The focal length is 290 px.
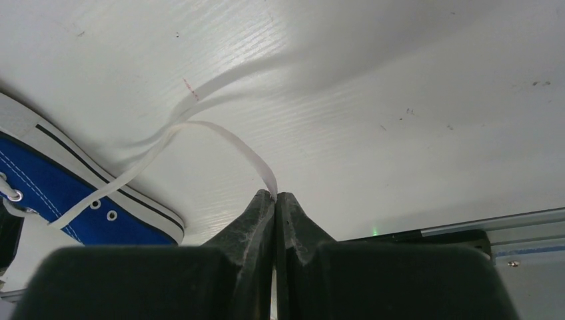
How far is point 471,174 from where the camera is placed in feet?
0.683

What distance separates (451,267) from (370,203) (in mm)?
224

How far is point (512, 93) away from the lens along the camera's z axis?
6.23 inches

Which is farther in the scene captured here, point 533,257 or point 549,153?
point 533,257

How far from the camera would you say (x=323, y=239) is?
8.5cm

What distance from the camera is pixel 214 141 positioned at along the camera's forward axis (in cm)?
21.4

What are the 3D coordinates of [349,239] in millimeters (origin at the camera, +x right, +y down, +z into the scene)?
(72, 83, 296)

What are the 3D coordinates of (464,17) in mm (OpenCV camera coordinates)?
(87, -67, 133)

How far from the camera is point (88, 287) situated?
31mm

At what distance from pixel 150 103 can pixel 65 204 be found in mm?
109

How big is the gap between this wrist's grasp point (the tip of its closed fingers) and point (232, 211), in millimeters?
145

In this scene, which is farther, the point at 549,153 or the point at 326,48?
the point at 549,153

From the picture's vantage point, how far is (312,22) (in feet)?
0.470

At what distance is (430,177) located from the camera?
216mm

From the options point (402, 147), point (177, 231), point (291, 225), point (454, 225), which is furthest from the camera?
point (177, 231)

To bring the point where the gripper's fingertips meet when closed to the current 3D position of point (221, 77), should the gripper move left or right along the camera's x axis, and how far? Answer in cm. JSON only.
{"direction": "left", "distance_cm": 3.3}

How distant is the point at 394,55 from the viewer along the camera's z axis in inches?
5.95

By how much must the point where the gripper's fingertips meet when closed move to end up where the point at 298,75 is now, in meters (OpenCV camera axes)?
(0.013, -0.066, 0.017)

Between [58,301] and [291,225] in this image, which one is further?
[291,225]

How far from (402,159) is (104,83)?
8.23 inches

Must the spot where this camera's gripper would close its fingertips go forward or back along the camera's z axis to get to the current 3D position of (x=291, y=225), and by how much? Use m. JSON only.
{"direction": "back", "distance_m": 0.053}

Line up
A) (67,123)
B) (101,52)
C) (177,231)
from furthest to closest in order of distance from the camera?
(177,231)
(67,123)
(101,52)

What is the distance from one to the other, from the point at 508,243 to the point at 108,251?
33.8cm

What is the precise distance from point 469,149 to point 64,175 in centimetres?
29.5

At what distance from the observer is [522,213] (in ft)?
0.763

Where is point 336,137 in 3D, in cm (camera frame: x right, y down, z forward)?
(3.8, -1.4, 19.8)

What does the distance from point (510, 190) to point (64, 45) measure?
320 millimetres
